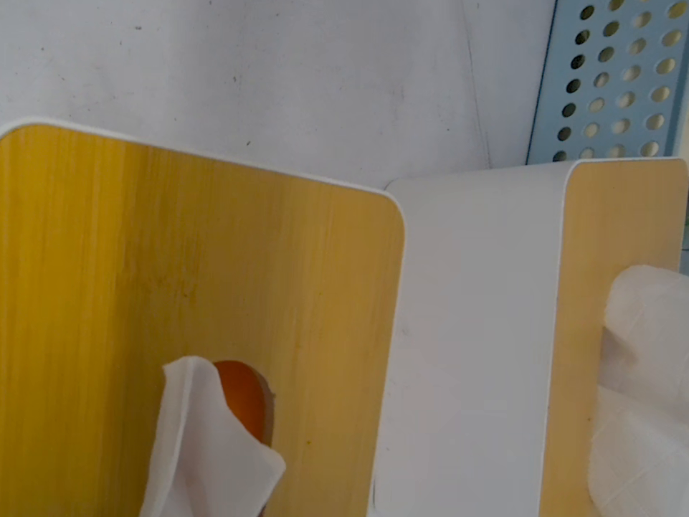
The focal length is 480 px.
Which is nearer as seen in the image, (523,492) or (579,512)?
(523,492)

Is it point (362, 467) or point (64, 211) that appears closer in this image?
point (64, 211)

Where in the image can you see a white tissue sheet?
(190, 448)

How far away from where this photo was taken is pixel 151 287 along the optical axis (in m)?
0.105

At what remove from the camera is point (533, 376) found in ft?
0.833

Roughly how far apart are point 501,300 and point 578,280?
30 millimetres

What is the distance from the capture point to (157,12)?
0.197 m

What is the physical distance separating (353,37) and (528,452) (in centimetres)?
21.4

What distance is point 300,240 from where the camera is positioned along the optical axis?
138mm

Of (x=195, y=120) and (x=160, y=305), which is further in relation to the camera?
(x=195, y=120)

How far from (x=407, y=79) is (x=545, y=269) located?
0.137 metres

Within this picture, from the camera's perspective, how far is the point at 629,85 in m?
0.385

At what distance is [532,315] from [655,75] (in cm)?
20.4

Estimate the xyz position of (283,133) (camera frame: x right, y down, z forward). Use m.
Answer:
(-0.033, -0.059, 0.252)

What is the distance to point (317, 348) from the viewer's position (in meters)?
0.146

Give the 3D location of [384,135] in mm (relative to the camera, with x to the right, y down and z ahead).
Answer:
(19, -66, 308)

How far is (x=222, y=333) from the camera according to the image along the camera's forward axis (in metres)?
0.121

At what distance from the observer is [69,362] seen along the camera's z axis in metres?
0.092
